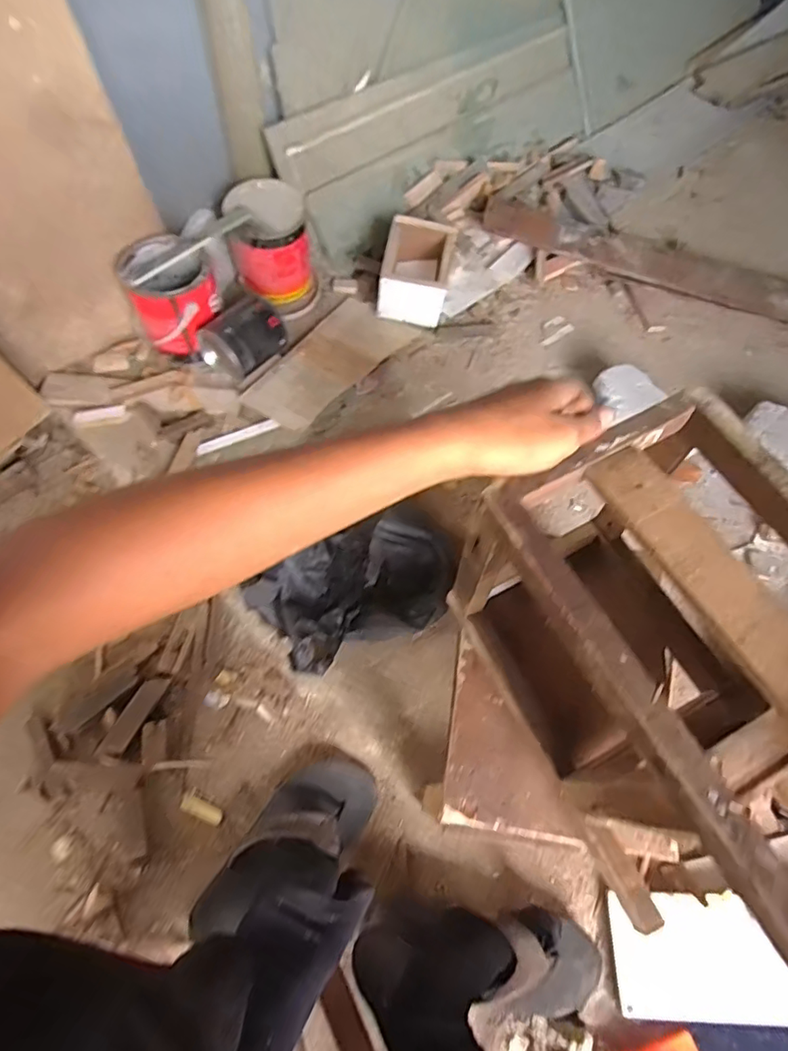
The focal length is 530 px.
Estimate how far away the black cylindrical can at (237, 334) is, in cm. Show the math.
Edges: (205, 365), (277, 315)
Real size ≈ 15.7 cm
Apparent size = sqrt((277 - 205)^2 + (365 - 315)^2) = 88 px
Depth = focal length * real size / apparent size = 530 * 15.7 / 88 = 94.6 cm
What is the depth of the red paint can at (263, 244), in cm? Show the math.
Edges: (257, 178), (284, 312)
Real size ≈ 26.9 cm
Apparent size = sqrt((284 - 257)^2 + (312 - 178)^2) = 137 px
Depth = focal length * real size / apparent size = 530 * 26.9 / 137 = 104.1 cm
